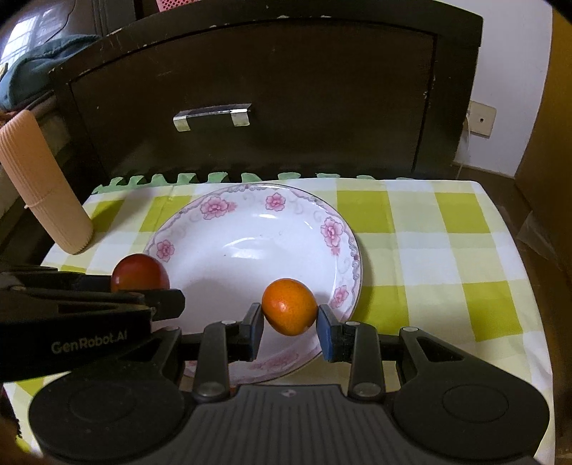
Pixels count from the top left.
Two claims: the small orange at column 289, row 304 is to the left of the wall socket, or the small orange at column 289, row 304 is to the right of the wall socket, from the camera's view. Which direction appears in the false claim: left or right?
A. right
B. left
A.
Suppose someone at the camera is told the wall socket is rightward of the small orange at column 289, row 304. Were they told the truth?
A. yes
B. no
A.
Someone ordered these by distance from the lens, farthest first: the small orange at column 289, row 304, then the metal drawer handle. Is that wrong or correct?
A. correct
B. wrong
B.
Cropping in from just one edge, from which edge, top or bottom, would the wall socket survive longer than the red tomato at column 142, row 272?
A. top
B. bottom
B.
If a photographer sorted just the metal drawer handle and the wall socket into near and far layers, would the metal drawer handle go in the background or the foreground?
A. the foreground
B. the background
A.
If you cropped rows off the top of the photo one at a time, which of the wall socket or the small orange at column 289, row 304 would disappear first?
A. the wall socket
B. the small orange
A.
